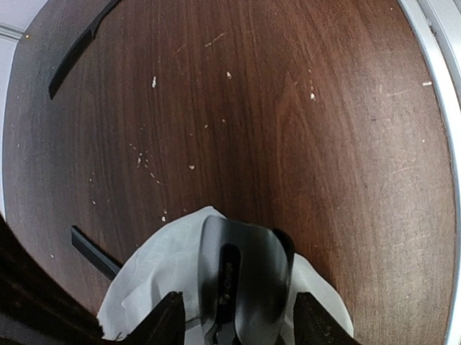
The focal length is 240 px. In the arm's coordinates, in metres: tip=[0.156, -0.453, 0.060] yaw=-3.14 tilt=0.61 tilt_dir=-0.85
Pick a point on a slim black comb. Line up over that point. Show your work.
Slim black comb: pixel (106, 265)
Spot straight below the gripper: (272, 271)
Error right in the image: about -0.157 m
Error up in the image: about -0.027 m (measured parallel to the ground, though from here the point appears above the landing spot)
Image right, in the arm's axes = (cos(yaw), sin(yaw)) = (cos(-3.14), sin(-3.14)) = (-1.000, -0.002)
Image up, in the arm's axes = (-sin(yaw), cos(yaw)) = (0.002, -1.000)
Move = error right * image right + error up * image up = -0.157 * (-1.000, -0.002) + (-0.027) * (0.002, -1.000) = (0.157, 0.027) m
New position = tip + move = (0.156, -0.453) + (0.157, 0.027) = (0.313, -0.426) m
Distance to move = sqrt(0.157^2 + 0.027^2) = 0.159 m
Lined up to begin with (within 0.02 m)? 0.159 >= 0.02, so no
